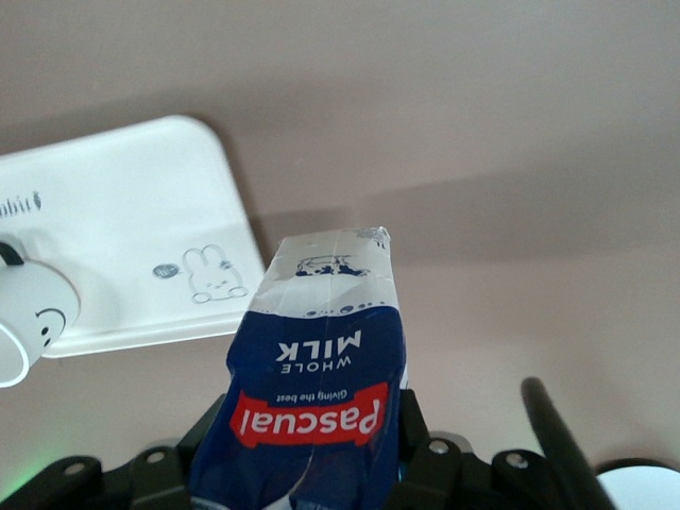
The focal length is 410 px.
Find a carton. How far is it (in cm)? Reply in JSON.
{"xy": [319, 362], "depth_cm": 15.6}
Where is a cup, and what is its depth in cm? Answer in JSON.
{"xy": [32, 319], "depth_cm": 36.2}
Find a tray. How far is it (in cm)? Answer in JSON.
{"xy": [139, 213], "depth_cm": 37.9}
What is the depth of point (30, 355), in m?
0.354
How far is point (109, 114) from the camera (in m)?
0.344
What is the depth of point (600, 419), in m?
0.488
